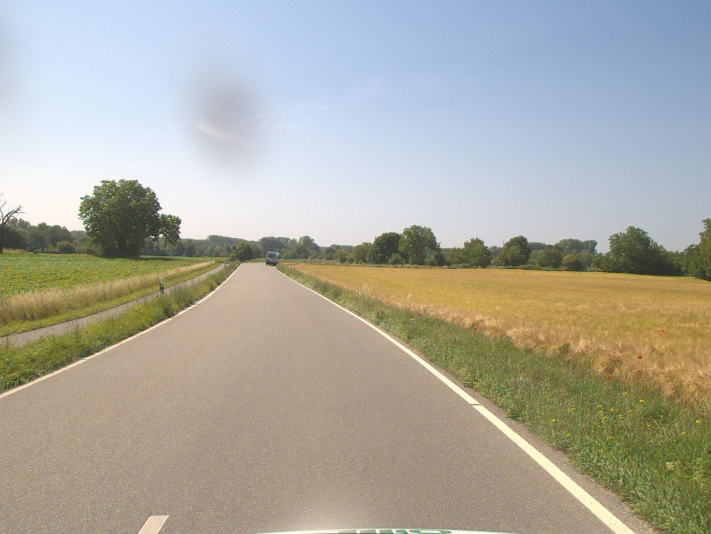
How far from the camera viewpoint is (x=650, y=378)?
8930mm

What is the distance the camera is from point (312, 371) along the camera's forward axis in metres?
10.9

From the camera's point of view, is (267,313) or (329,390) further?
(267,313)

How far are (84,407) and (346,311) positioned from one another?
17.9 m

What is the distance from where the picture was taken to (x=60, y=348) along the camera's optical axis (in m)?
12.2

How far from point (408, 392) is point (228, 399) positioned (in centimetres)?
223

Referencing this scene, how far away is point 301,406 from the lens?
8.20m

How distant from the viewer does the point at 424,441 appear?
6430 millimetres

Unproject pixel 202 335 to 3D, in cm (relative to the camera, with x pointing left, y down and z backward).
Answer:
(353, 151, -1658)

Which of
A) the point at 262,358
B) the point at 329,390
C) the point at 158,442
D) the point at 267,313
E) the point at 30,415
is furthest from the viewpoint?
the point at 267,313

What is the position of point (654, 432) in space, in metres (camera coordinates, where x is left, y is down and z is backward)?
(-2.60, 1.37, -6.24)

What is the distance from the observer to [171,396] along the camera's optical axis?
881 centimetres

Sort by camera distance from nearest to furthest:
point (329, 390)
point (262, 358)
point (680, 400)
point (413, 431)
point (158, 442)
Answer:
1. point (158, 442)
2. point (413, 431)
3. point (680, 400)
4. point (329, 390)
5. point (262, 358)

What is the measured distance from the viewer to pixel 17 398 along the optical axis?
8.93m

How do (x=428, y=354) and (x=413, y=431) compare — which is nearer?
(x=413, y=431)

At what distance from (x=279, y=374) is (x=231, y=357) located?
2338 millimetres

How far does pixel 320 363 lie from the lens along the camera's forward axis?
11.7m

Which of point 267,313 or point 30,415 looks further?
point 267,313

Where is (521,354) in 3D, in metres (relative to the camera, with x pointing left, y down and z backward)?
(-2.92, 1.47, -12.63)

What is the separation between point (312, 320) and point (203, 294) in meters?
12.9

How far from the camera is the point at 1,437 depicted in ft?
22.1

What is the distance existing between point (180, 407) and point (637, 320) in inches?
856

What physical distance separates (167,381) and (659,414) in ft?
20.8
